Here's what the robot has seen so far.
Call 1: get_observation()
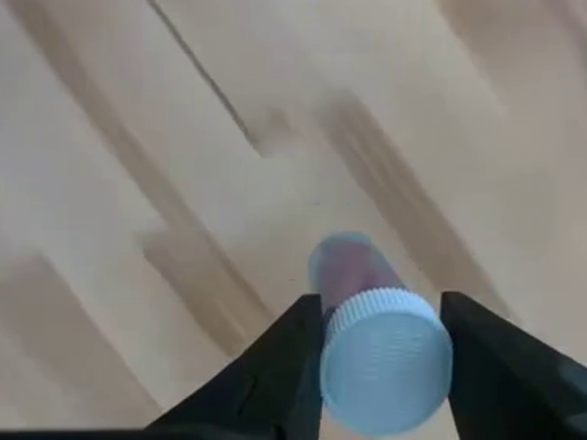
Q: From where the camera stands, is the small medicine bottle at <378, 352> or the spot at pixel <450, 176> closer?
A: The small medicine bottle at <378, 352> is closer to the camera.
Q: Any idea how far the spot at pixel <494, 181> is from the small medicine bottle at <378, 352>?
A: Roughly 0.124 meters.
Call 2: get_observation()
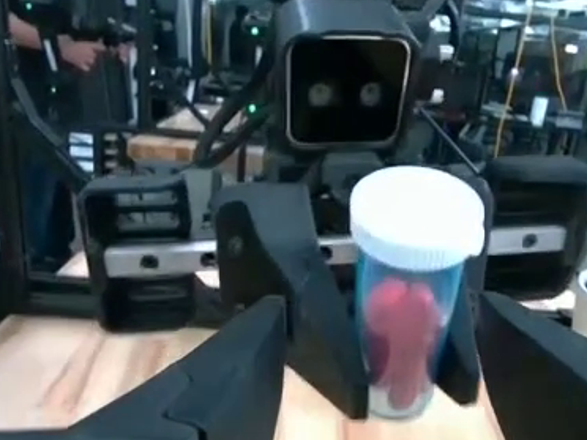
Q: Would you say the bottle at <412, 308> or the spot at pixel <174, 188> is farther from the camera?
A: The spot at pixel <174, 188> lies farther out.
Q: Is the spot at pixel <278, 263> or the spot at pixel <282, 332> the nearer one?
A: The spot at pixel <282, 332> is the nearer one.
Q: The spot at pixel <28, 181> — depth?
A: Close to 0.591 meters.
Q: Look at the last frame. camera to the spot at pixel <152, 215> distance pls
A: The spot at pixel <152, 215> sits about 0.177 meters away.
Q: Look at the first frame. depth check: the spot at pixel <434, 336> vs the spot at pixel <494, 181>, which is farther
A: The more distant is the spot at pixel <494, 181>.
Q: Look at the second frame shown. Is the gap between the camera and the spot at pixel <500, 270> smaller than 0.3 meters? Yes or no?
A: yes
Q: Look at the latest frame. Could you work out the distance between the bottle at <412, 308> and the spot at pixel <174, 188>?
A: 0.100 meters
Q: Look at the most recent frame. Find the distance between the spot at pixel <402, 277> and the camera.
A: 0.099 meters from the camera.
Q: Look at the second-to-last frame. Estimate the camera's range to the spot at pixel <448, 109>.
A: 0.194 meters from the camera.
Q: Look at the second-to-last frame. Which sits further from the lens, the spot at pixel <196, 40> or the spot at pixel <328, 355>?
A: The spot at pixel <196, 40> lies farther out.
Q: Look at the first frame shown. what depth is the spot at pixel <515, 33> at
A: 0.193 meters from the camera.
